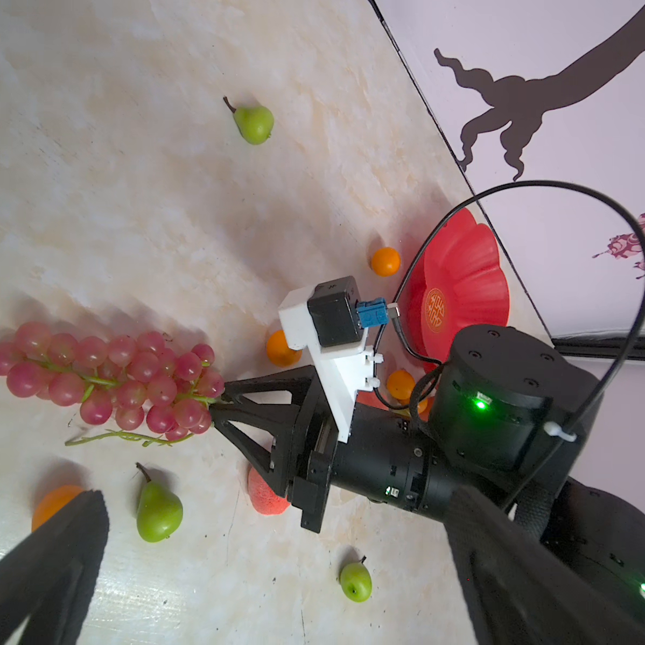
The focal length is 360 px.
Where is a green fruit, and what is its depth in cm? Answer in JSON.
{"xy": [158, 518], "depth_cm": 24.3}
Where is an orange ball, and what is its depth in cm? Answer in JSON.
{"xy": [384, 260], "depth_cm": 41.4}
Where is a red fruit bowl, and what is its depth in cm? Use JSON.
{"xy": [456, 285], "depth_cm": 55.5}
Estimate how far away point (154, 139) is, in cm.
27.7
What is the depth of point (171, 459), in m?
0.278
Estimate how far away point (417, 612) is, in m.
0.472
